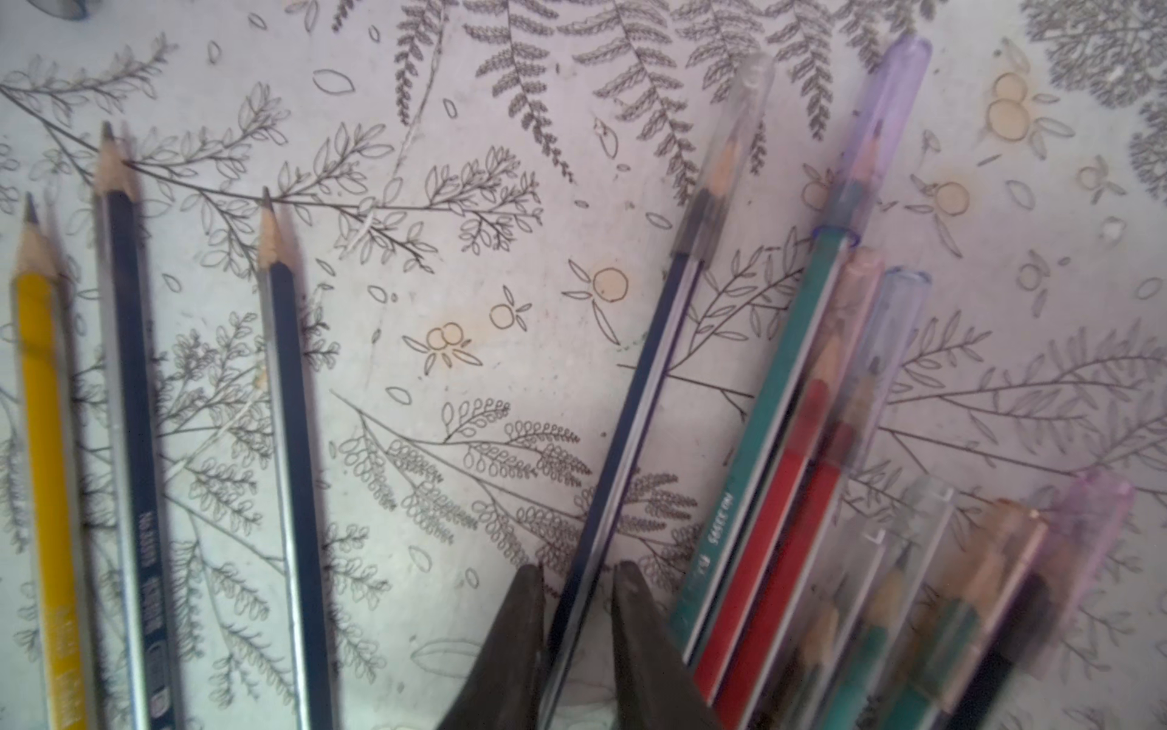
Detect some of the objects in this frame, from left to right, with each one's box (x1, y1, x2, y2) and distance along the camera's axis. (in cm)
- black pencil: [94, 122, 179, 730], 9.2 cm
- black pencil: [257, 188, 335, 730], 9.4 cm
- dark blue pencil: [539, 54, 774, 730], 10.1 cm
- clear plastic pencil cap: [673, 54, 775, 262], 10.2 cm
- red pencil: [714, 424, 855, 730], 9.4 cm
- clear plastic pencil cap: [751, 515, 889, 730], 9.9 cm
- teal pencil: [818, 548, 910, 730], 9.1 cm
- purple plastic pencil cap: [824, 34, 932, 236], 10.4 cm
- teal pencil: [880, 546, 1005, 730], 9.3 cm
- black pencil: [947, 573, 1056, 730], 9.7 cm

